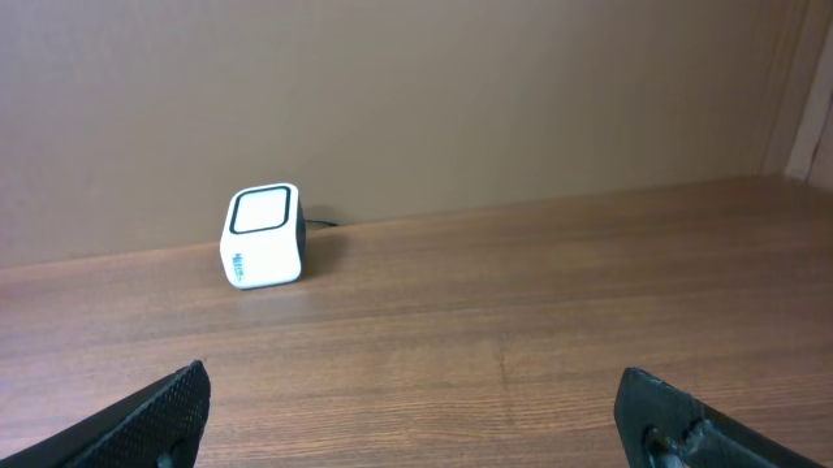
Forward gap along the approach axis between gripper tips and the white barcode scanner? Roughly is fine. -> 37cm
Which way must you shift to be aligned with the white barcode scanner: left or right? -> Left
